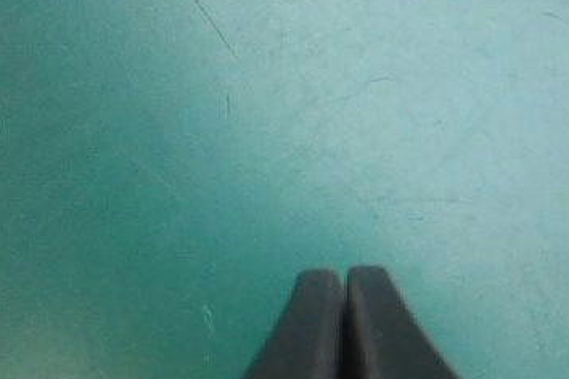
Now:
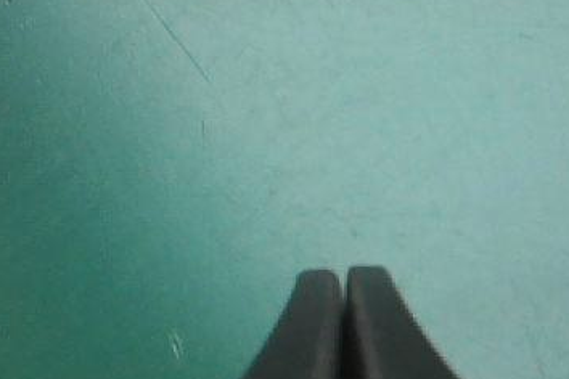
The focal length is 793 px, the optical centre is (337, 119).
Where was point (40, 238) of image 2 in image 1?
[74, 209]
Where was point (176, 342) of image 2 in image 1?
[206, 312]
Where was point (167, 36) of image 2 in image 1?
[190, 2]
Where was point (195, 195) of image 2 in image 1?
[221, 171]
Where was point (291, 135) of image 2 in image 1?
[315, 113]
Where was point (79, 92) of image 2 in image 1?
[103, 60]
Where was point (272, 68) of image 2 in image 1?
[296, 41]
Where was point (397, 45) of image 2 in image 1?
[423, 21]
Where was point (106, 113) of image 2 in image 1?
[131, 83]
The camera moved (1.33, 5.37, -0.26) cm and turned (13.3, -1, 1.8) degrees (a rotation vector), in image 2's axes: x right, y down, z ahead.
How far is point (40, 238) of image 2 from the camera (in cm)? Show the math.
Match in image 1: (74, 209)
Lens distortion: small
Corrected for the turn = (74, 209) rotated by (-13.3, 1, -1.8) degrees = (81, 412)
Shift in y = 412 - 238 = 174 px
Pixels from centre = 412 - 119 = 293 px
Depth = (focal length * move down - pixels from centre * move ahead) / shift = (793 * 5.37 - 293 * (-0.26)) / 174 = (4258.41 - (-76.18)) / 174 = 4334.59 / 174 = 24.9 cm
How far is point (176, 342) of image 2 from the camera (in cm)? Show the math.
Match in image 1: (206, 312)
Lens distortion: small
Corrected for the turn = (206, 312) rotated by (-13.3, 1, -1.8) degrees = (219, 526)
Shift in y = 526 - 342 = 184 px
Pixels from centre = 526 - 119 = 407 px
Depth = (focal length * move down - pixels from centre * move ahead) / shift = (793 * 5.37 - 407 * (-0.26)) / 184 = (4258.41 - (-105.82)) / 184 = 4364.23 / 184 = 23.7 cm
